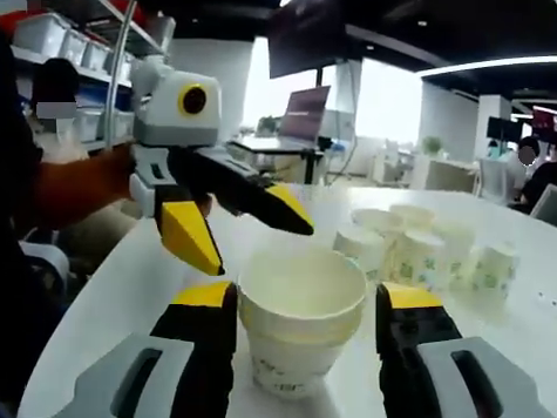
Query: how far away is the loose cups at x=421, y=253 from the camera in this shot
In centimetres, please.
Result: About 23.2 centimetres.
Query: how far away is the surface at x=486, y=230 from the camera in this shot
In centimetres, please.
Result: About 47.4 centimetres.
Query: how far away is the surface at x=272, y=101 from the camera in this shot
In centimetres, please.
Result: About 435.3 centimetres.
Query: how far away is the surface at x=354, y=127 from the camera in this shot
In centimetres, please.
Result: About 460.4 centimetres.
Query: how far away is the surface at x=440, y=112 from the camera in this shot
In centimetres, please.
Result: About 471.2 centimetres.
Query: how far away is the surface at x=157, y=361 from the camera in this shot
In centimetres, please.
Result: About 5.6 centimetres.
